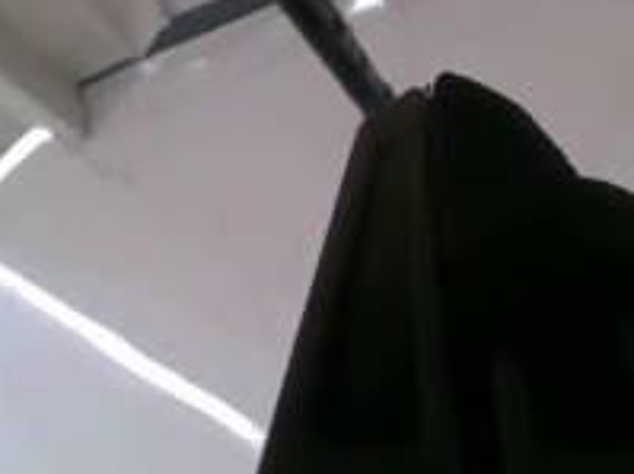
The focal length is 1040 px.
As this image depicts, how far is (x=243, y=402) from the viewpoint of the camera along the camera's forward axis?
1423 mm

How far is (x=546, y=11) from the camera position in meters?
1.49

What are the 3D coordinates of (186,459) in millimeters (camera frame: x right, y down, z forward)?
(-173, 297, 1423)

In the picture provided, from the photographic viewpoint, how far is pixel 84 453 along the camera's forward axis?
4.919 feet

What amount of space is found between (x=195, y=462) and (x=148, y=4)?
777 mm

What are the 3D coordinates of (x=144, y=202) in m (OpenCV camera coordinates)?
(-0.272, -0.058, 1.661)

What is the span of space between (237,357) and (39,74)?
612 mm

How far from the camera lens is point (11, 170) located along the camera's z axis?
1809 mm

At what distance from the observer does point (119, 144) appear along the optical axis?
173.6 cm

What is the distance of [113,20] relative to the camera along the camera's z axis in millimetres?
1729

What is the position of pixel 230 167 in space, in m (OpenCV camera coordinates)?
(-0.132, -0.111, 1.617)

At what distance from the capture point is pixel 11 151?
180.3 cm

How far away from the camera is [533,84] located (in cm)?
143.9

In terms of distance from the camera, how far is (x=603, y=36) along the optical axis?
1431 mm
